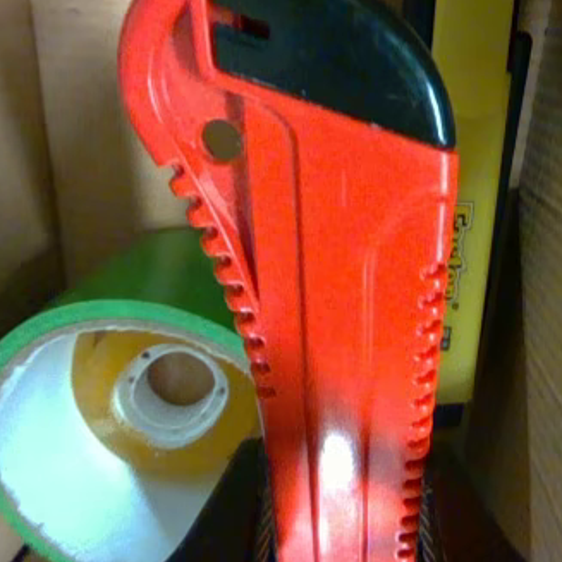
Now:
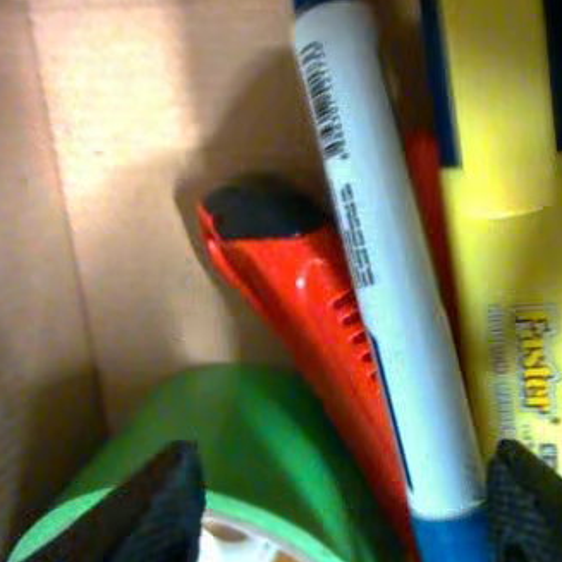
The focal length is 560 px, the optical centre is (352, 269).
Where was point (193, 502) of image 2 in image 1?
on the gripper
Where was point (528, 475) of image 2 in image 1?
on the gripper
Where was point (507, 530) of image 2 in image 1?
on the gripper
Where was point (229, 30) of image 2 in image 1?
out of view
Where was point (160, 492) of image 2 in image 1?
on the gripper
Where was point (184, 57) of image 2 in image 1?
out of view
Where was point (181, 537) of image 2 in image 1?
on the gripper
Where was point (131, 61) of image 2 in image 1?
out of view
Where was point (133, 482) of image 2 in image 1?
on the gripper
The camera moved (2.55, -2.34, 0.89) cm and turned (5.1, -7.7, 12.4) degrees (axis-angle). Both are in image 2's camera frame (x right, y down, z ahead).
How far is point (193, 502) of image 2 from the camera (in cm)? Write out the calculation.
Match in image 1: it moves with the camera, so can't triangulate
Estimated depth ≈ 9.0 cm
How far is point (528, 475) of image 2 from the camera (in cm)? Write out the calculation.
Match in image 1: it moves with the camera, so can't triangulate
Estimated depth ≈ 7.9 cm
